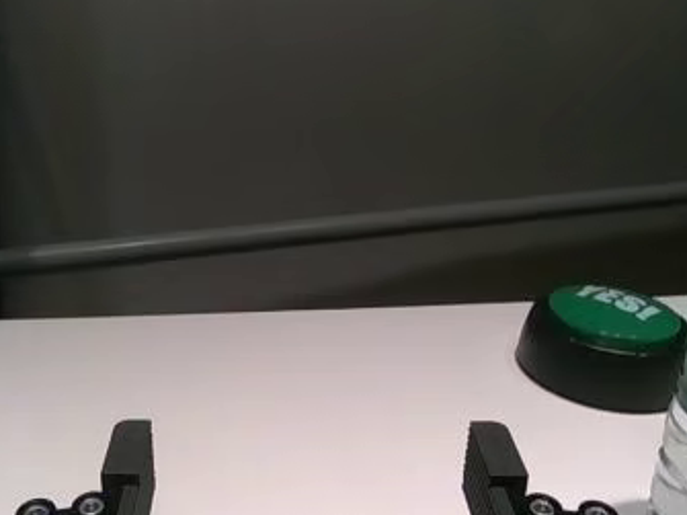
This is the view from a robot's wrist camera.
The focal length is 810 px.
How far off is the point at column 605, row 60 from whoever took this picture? 100.8 centimetres
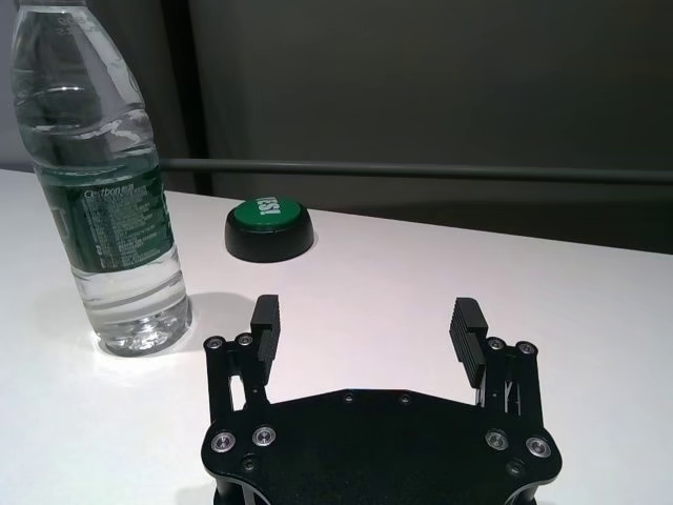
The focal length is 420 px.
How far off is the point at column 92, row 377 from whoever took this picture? 26.1 centimetres
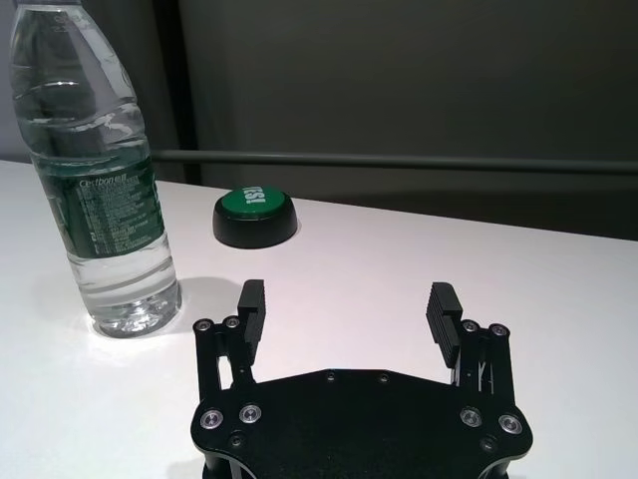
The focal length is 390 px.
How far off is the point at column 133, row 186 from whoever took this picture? 22.6 centimetres
